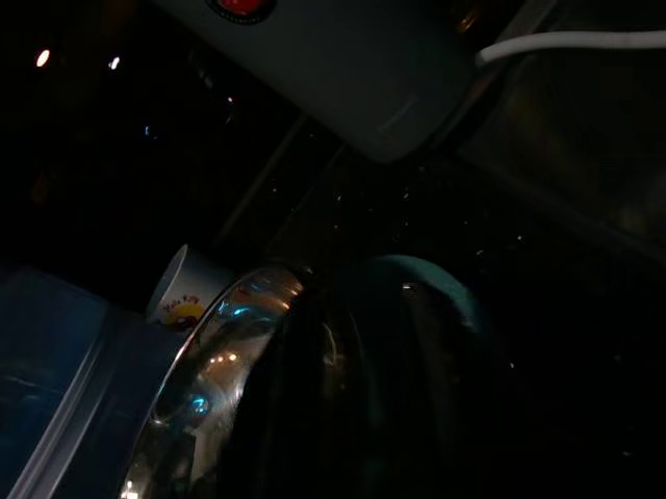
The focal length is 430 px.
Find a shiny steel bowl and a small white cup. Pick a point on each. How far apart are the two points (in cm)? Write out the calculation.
Shiny steel bowl: at (185, 431), depth ≈ 22.7 cm
Small white cup: at (193, 280), depth ≈ 41.7 cm
Difference across the image ≈ 8.9 cm
Depth difference = 41.7 - 22.7 = 19.0 cm
Total distance = sqrt(difference across the image^2 + depth difference^2) = sqrt(8.9^2 + 19.0^2) = 21.0 cm
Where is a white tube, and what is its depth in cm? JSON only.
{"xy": [599, 41], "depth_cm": 33.6}
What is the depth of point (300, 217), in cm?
44.9
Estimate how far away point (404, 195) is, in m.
0.306
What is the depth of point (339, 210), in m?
0.377
